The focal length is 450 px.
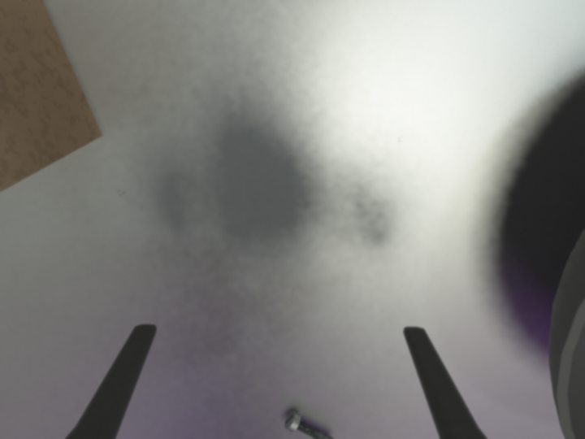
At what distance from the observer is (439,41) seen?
15.2 centimetres

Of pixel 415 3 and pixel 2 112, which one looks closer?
pixel 2 112

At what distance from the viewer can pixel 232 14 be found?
0.153 meters

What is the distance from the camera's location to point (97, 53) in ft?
0.526

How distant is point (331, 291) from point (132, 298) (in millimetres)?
91

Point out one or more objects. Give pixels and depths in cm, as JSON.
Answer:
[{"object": "bolt", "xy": [303, 427], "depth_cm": 22.3}]

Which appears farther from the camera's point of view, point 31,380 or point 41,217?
point 31,380

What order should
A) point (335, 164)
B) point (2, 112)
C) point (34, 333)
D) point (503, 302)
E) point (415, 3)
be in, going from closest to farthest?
point (2, 112)
point (415, 3)
point (335, 164)
point (503, 302)
point (34, 333)

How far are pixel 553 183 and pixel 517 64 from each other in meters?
0.048

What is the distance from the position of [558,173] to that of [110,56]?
0.172 m

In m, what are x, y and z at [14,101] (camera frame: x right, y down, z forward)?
(-0.081, -0.034, 0.130)

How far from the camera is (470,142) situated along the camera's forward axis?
166 millimetres

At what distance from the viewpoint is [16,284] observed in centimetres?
20.5

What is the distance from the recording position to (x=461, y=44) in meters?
0.152

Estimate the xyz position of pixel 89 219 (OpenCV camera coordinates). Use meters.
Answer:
(-0.086, 0.000, 0.189)

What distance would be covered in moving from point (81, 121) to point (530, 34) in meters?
0.158

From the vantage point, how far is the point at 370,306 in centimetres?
19.9

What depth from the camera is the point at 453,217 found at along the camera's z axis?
0.179 metres
